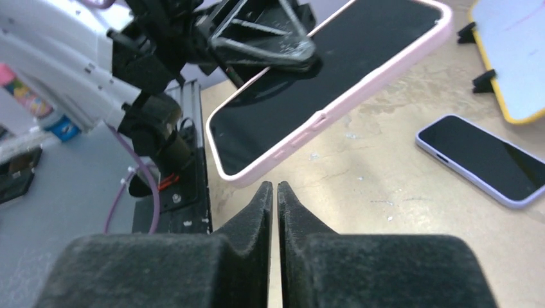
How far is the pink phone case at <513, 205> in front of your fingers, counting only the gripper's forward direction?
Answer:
Around 68 mm.
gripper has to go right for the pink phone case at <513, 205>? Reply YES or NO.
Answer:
YES.
